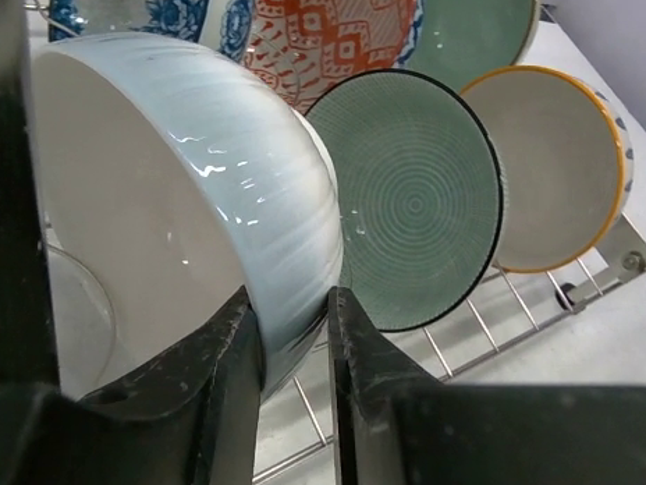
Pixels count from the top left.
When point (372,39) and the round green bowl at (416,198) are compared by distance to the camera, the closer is the round green bowl at (416,198).
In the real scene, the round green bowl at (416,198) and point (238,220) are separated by 12.2 centimeters, point to point.
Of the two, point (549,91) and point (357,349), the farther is point (549,91).
